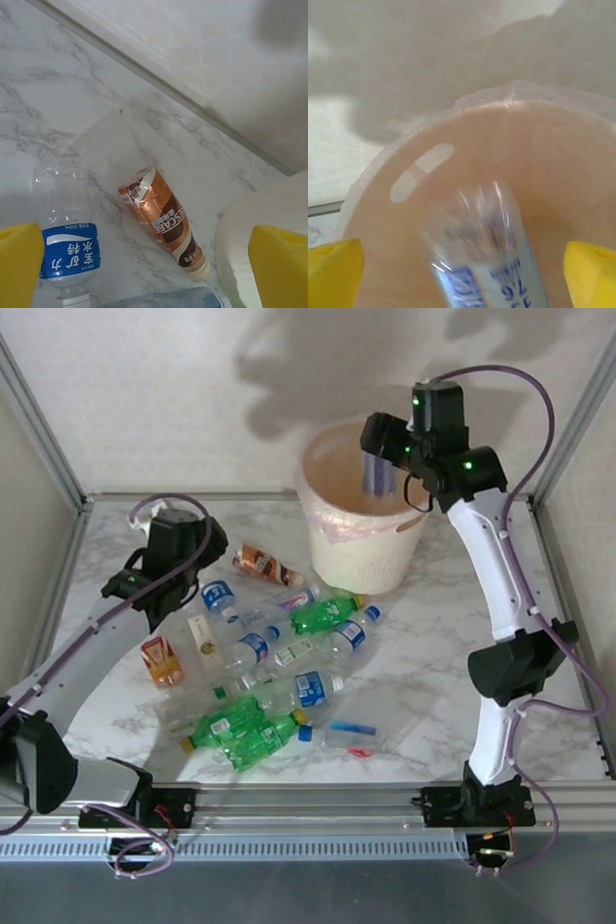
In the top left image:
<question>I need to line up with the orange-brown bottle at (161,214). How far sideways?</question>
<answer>Right: 2 cm.</answer>
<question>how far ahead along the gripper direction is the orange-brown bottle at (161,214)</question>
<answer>~17 cm.</answer>
